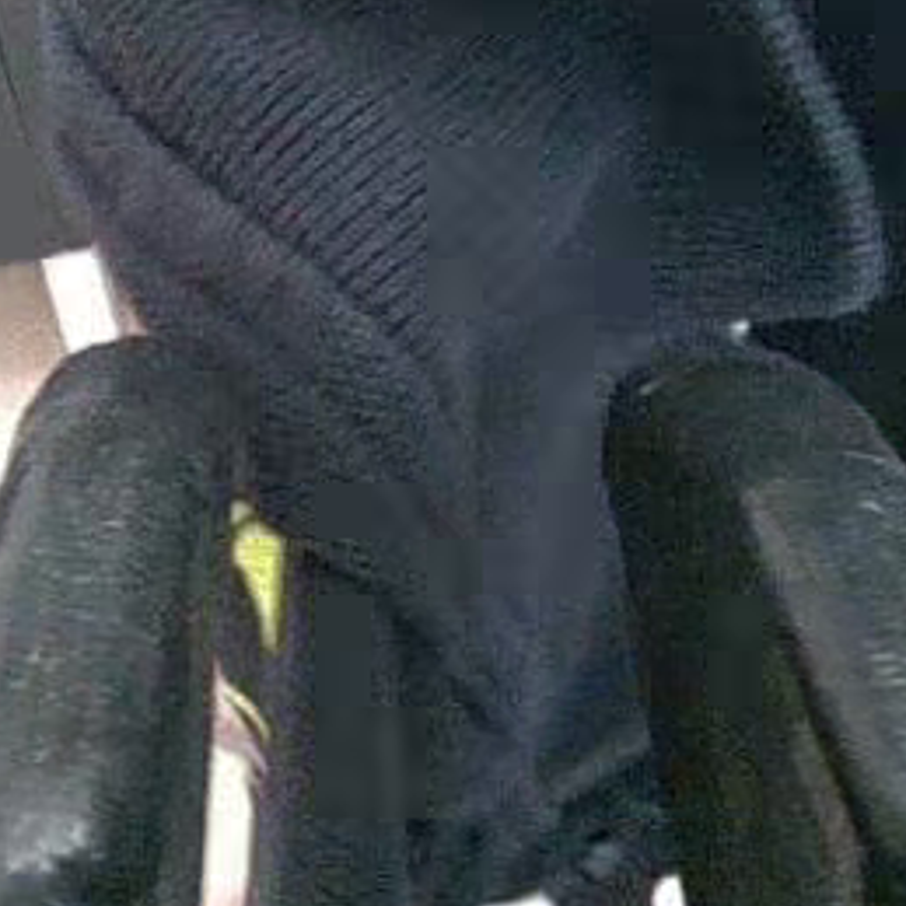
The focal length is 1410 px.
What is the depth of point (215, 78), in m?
0.089
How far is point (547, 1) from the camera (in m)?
0.086
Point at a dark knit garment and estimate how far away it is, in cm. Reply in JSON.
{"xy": [442, 106], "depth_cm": 8.9}
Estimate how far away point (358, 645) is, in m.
0.098
